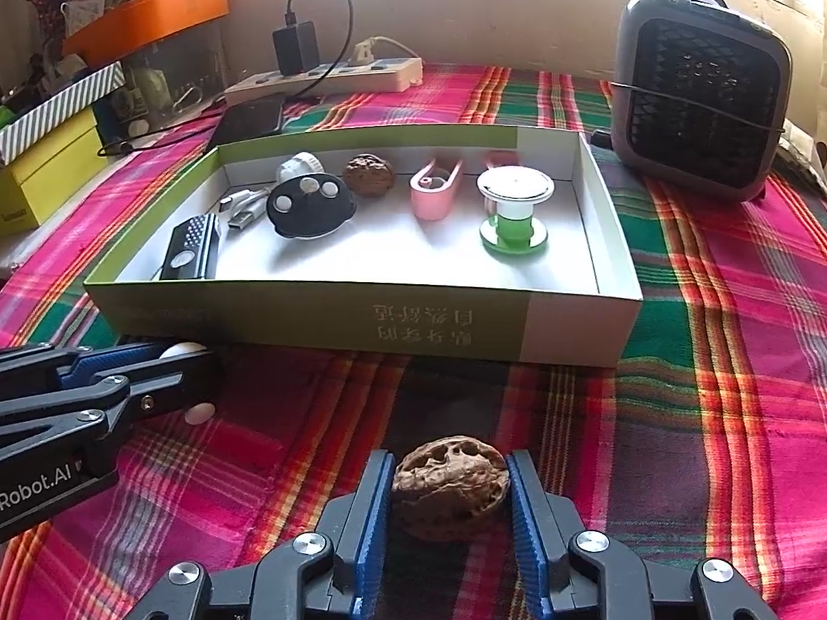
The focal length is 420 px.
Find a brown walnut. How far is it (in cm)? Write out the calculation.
Location: (450, 485)
Edge pixels: (393, 488), (508, 488)
Size in the image = 508 - 393 = 115 px
Physical size ~ 3.0 cm
Distance from the camera = focal length * physical size / size in the image = 420 * 3.0 / 115 = 11.0 cm
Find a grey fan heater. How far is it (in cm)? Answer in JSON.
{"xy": [699, 101], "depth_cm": 18.9}
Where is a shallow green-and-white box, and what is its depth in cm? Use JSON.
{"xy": [338, 314], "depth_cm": 14.4}
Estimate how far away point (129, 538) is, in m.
0.112
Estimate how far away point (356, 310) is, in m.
0.141
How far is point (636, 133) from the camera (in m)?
0.227
